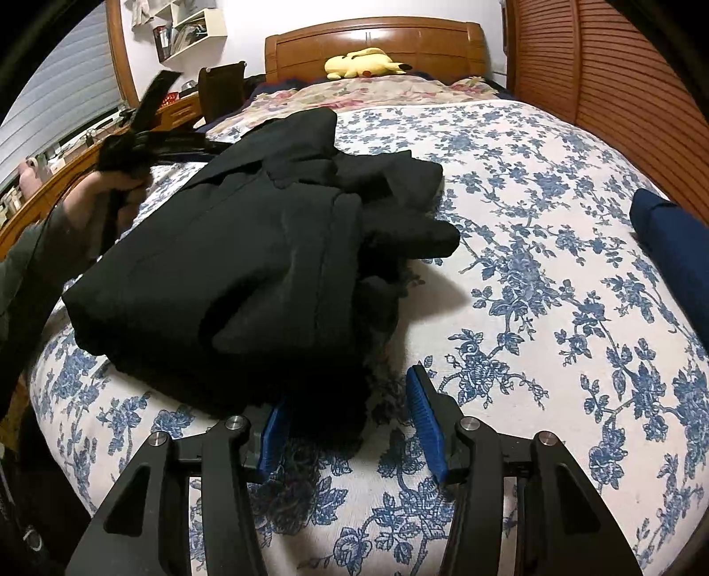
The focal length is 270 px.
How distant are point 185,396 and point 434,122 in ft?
1.852

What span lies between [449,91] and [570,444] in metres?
1.395

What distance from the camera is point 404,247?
0.433 ft

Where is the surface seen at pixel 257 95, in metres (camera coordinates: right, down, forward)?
(-0.577, -1.239, 1.188)

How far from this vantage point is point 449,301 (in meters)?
0.153

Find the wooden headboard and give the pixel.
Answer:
(372, 40)

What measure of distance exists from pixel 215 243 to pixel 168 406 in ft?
0.325

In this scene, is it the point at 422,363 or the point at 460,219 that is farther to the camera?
the point at 460,219

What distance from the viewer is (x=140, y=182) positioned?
20.3cm

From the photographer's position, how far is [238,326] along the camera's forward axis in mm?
95

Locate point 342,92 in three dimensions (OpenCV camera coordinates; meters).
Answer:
(-0.060, -1.007, 1.003)

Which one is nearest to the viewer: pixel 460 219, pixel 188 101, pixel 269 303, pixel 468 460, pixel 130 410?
pixel 468 460

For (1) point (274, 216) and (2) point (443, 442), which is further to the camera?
(1) point (274, 216)

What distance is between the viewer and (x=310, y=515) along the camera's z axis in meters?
0.089

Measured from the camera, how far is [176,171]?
46.3cm

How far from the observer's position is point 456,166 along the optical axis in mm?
278

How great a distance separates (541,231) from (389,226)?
150mm

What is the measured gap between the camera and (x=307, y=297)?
0.308 ft
